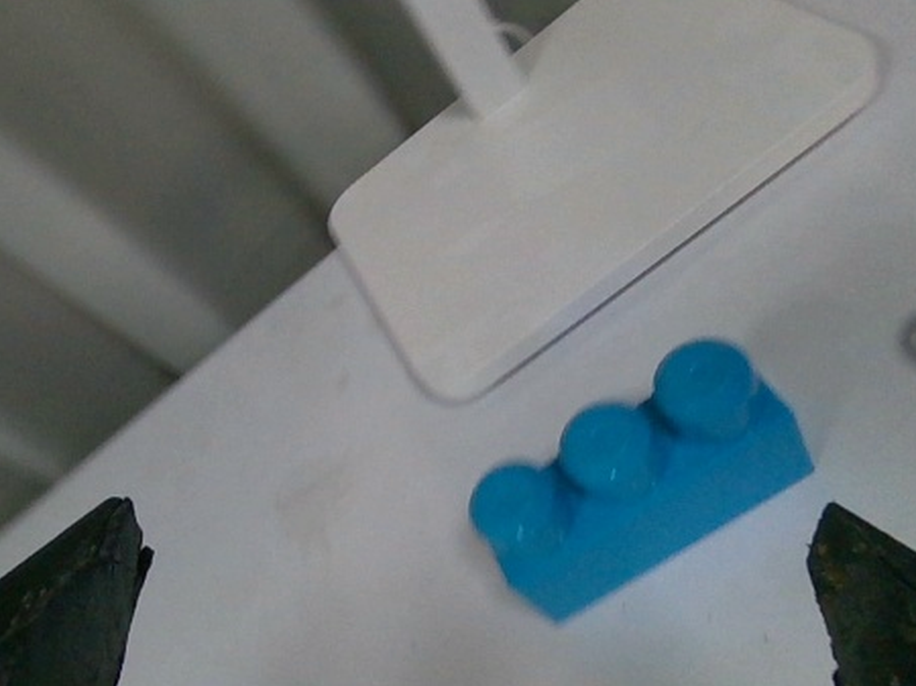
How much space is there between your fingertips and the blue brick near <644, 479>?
14.7cm
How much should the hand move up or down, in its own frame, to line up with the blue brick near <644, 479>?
7.5cm down
